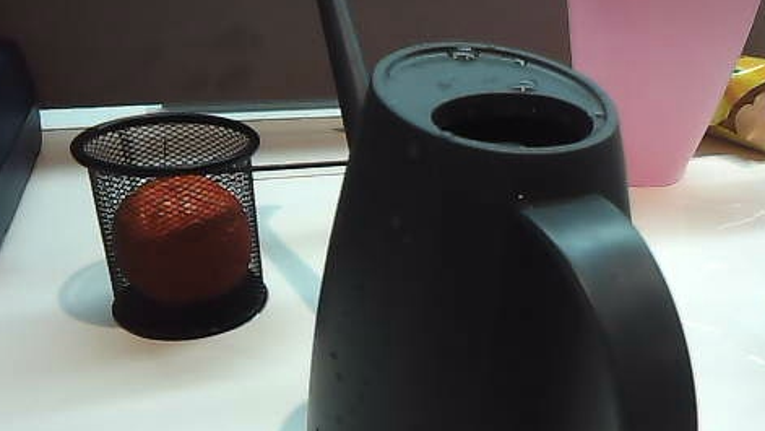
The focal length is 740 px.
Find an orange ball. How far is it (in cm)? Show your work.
Pixel: (181, 228)
Edges: (182, 176), (182, 303)
Size in pixels = 303 − 176 = 127 px
Real size ≈ 6.9 cm
Distance = focal length × real size / size in pixels = 740 × 6.9 / 127 = 40.2 cm
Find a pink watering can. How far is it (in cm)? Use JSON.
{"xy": [660, 8], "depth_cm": 54.3}
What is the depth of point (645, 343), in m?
0.185
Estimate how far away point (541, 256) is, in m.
0.208
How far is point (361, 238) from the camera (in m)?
0.232
